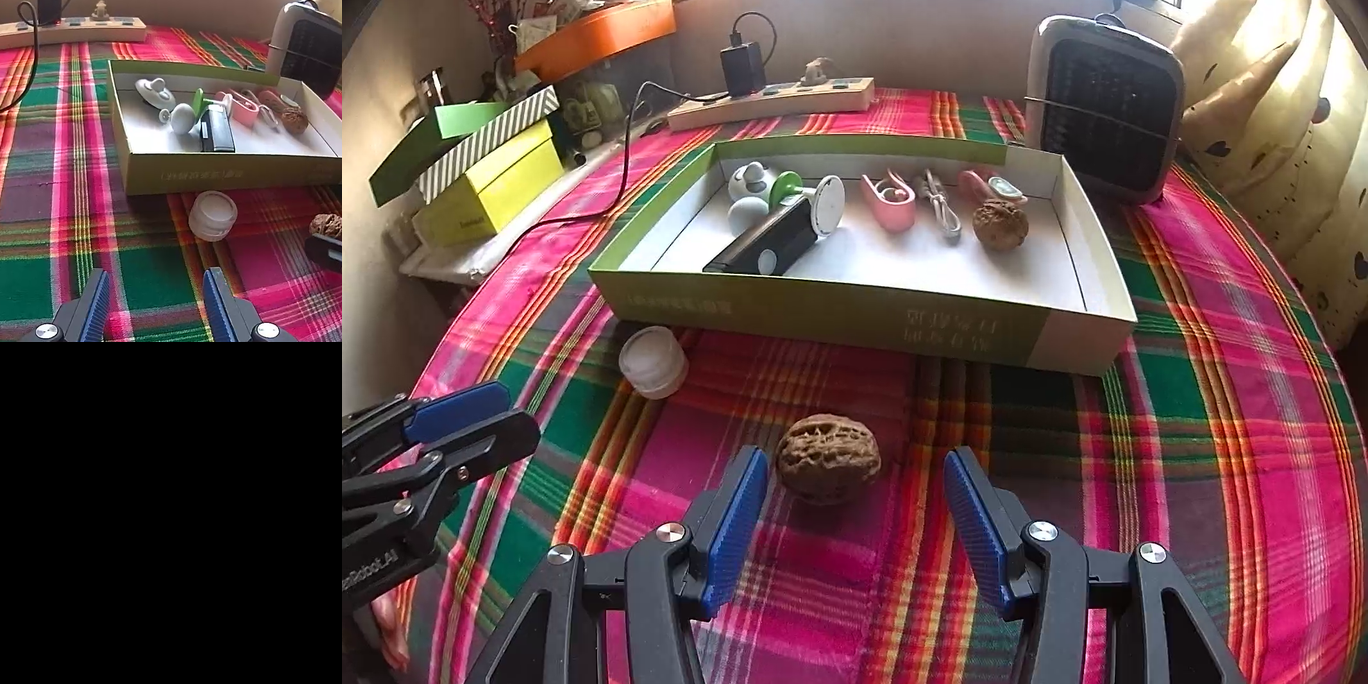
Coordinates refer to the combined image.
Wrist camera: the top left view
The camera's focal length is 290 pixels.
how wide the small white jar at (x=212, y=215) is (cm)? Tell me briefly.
Somewhere near 2.7 cm.
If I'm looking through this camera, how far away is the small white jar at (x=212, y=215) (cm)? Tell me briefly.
About 16.2 cm.
